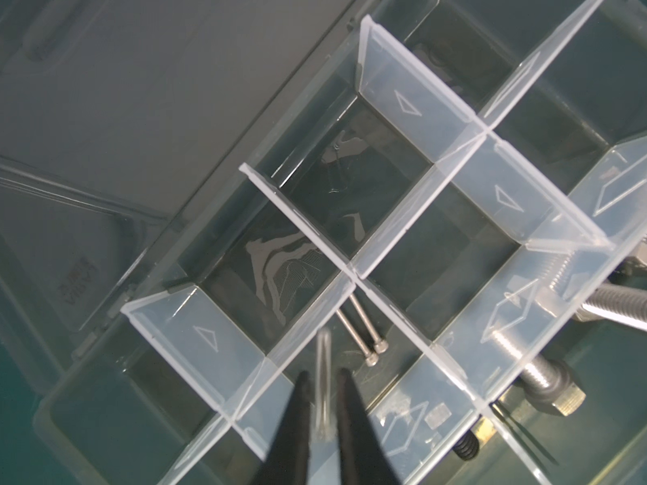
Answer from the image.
Operator: How far away does the box located at (78, 390) sit from the point where this was shot (cm)?
Robot: approximately 13.9 cm
Operator: The surface at (311, 150) is how far from the camera (cm)?
Robot: approximately 15.7 cm
Operator: For this image, determine the depth of the surface at (575, 372). (Unit: cm)
Robot: approximately 14.4 cm
Operator: depth from camera for the surface at (242, 234)
(Unit: cm)
Robot: approximately 16.2 cm
Operator: How far away does the surface at (155, 167) sit from the point where this was shot (cm)?
Robot: approximately 16.3 cm
Operator: camera to the surface at (340, 109) distance pls
(Unit: cm)
Robot: approximately 15.6 cm
Operator: From where this photo was taken, how far away is the surface at (375, 385) (cm)?
Robot: approximately 16.0 cm
